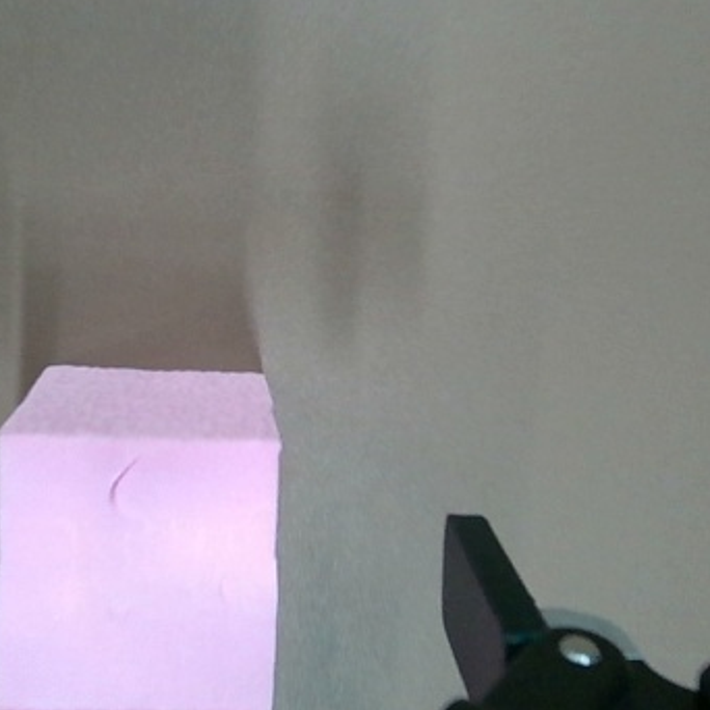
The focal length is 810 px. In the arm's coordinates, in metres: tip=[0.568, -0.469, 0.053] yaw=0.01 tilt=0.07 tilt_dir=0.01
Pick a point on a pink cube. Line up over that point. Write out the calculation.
Pink cube: at (138, 549)
Spot straight below the gripper: (207, 560)
Gap right in the picture ≈ -0.013 m
Gap up in the picture ≈ 0.008 m
Picture right, in the arm's axes = (cos(yaw), sin(yaw)) = (cos(0.01), sin(0.01)) = (1.000, 0.010)
Picture up, in the arm's axes = (-sin(yaw), cos(yaw)) = (-0.010, 1.000)
Move = gap right · picture right + gap up · picture up = -0.013 · (1.000, 0.010) + 0.008 · (-0.010, 1.000) = (-0.013, 0.008) m
Goal = tip + move = (0.568, -0.469) + (-0.013, 0.008) = (0.555, -0.461) m
Length of the move = √((-0.013)² + 0.008²) = 0.015 m
Lined up already (within 0.02 m)? 0.015 < 0.02, so yes
